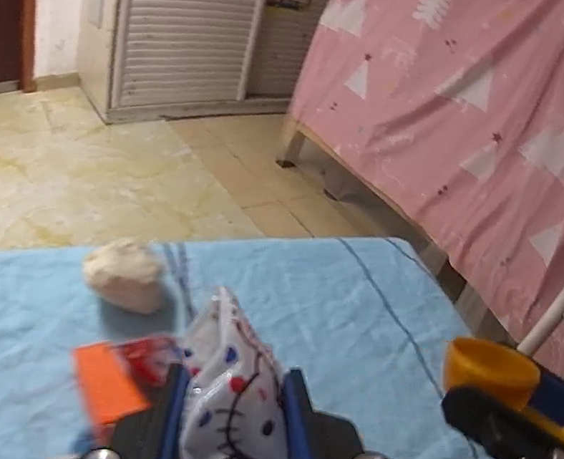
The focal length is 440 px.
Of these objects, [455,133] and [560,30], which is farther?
[455,133]

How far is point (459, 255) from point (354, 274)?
3.799 feet

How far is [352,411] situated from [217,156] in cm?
186.3

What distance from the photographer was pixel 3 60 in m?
2.007

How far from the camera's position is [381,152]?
64.73 inches

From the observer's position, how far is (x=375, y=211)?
1.948 m

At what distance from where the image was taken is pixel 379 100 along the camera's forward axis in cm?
161.8

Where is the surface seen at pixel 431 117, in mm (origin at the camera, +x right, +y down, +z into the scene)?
(535, -407, 1484)

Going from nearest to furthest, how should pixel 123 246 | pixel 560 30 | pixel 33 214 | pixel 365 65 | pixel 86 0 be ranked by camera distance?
pixel 123 246 < pixel 560 30 < pixel 33 214 < pixel 365 65 < pixel 86 0

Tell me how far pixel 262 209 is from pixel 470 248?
2.725 feet

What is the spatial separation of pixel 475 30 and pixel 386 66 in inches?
15.16

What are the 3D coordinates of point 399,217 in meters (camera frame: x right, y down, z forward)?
(0.519, -0.061, 1.917)

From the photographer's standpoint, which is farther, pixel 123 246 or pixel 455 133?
pixel 455 133

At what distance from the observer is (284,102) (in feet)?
8.611

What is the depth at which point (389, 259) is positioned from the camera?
42.2cm

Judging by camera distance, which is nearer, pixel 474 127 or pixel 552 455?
pixel 552 455

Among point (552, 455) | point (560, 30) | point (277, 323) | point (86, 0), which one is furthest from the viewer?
point (86, 0)

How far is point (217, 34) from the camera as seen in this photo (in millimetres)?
2097

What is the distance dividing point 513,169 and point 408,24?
25.78 inches

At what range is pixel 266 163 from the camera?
210.9 centimetres

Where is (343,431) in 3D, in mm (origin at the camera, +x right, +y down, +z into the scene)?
(14, 44, 89)

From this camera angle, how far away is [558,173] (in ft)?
3.863

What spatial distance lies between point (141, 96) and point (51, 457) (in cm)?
212.0
